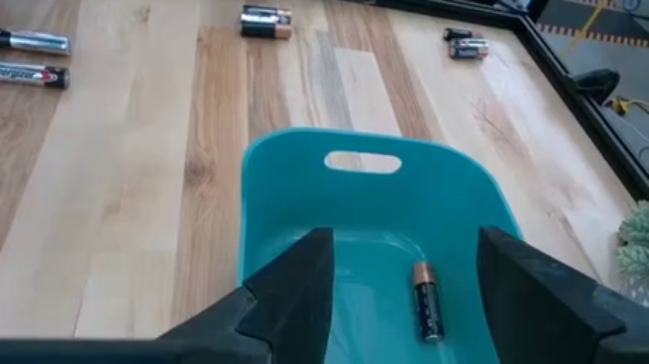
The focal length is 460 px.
Suppose a hand presses on the camera-view left side of the battery at (2, 71) and shoves it sideways; will the battery at (2, 71) go away from the gripper or toward the gripper?
Answer:
Toward the gripper.
Which border of the image, right or left, is nearer to the battery at (2, 71)?
Answer:
Left.
